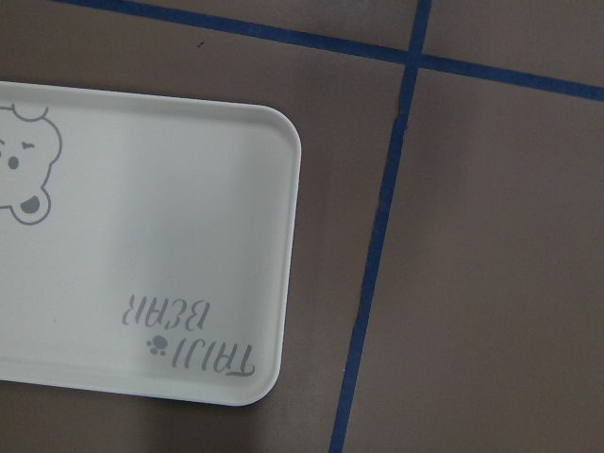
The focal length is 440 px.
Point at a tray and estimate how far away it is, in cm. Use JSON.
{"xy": [147, 207], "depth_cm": 33.3}
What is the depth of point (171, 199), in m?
0.333
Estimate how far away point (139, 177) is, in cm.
33.3
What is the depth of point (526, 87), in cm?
32.6
